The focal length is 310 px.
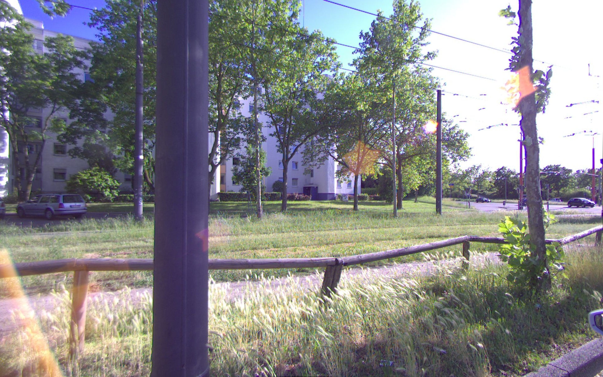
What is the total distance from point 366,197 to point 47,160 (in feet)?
149

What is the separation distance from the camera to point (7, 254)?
20.8ft

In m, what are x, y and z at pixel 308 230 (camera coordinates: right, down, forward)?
(0.19, 1.41, 11.50)

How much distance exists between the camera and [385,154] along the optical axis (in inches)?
1572

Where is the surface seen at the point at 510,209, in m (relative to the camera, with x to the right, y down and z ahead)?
(2.86, 0.25, 4.29)

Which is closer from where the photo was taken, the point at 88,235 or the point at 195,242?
the point at 195,242

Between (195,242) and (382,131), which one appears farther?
(382,131)

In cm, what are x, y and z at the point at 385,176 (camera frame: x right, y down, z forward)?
(1301, -224, 4911)

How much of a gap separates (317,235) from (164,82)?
8267mm

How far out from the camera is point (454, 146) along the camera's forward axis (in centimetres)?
3303

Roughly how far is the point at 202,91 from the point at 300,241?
281 inches

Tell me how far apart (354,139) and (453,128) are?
34.6ft

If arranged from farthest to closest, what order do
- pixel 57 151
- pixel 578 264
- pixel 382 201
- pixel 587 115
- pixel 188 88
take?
pixel 382 201, pixel 57 151, pixel 587 115, pixel 578 264, pixel 188 88

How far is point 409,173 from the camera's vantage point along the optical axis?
41.4 meters

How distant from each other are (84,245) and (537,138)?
9.74 m

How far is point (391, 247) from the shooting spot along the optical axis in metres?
8.04

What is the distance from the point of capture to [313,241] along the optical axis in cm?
873

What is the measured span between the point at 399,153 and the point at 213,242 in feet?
117

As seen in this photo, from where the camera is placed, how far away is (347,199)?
45946 millimetres

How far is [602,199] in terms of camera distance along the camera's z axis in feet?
76.9

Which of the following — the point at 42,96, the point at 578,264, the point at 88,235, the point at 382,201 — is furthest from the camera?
the point at 382,201

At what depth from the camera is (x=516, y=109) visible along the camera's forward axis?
14.9ft

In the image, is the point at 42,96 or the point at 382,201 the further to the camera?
the point at 382,201
